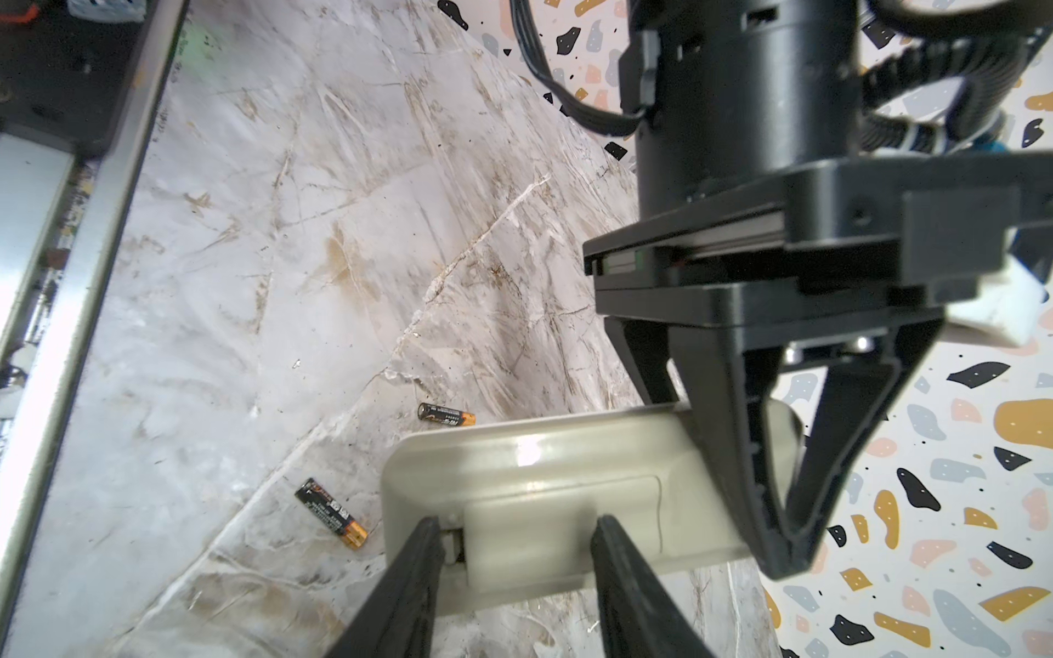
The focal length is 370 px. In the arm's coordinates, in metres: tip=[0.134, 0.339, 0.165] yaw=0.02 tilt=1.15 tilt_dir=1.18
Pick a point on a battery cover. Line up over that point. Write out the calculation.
Battery cover: pixel (536, 512)
Spot straight below the gripper: (504, 537)
Offset right in the image ≈ 0.006 m
Offset up in the image ≈ 0.005 m
Image right, in the arm's axes = (cos(yaw), sin(yaw)) = (cos(0.02), sin(0.02)) = (1.000, 0.020)
Image up, in the arm's axes = (-sin(yaw), cos(yaw)) = (-0.020, 1.000)
Move = offset right * image right + offset up * image up = 0.006 * (1.000, 0.020) + 0.005 * (-0.020, 1.000) = (0.006, 0.005) m
Target = tip + move = (0.134, 0.339) + (0.006, 0.005) = (0.140, 0.344) m
Distance to move = sqrt(0.006^2 + 0.005^2) = 0.008 m
Lined up already (within 0.02 m)? 0.008 < 0.02, so yes
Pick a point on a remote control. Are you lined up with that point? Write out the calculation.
Remote control: pixel (541, 456)
Spot straight below the gripper: (504, 537)
Offset right in the image ≈ 0.004 m
Offset up in the image ≈ 0.018 m
Image right, in the arm's axes = (cos(yaw), sin(yaw)) = (cos(0.02), sin(0.02)) = (1.000, 0.020)
Image up, in the arm's axes = (-sin(yaw), cos(yaw)) = (-0.020, 1.000)
Move = offset right * image right + offset up * image up = 0.004 * (1.000, 0.020) + 0.018 * (-0.020, 1.000) = (0.004, 0.018) m
Target = tip + move = (0.134, 0.339) + (0.004, 0.018) = (0.138, 0.357) m
Distance to move = sqrt(0.004^2 + 0.018^2) = 0.018 m
Lined up (within 0.02 m)? 0.018 < 0.02, so yes
